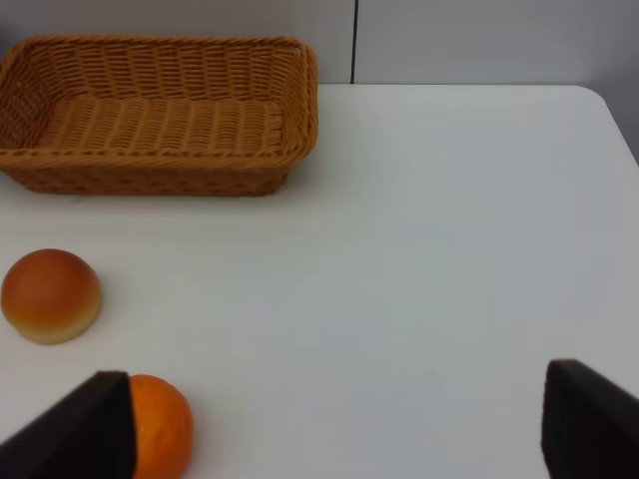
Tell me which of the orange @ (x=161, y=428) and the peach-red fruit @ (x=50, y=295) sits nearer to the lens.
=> the orange
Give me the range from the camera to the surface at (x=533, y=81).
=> 70.9 centimeters
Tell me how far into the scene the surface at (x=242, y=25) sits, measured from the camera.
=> 65.0 centimeters
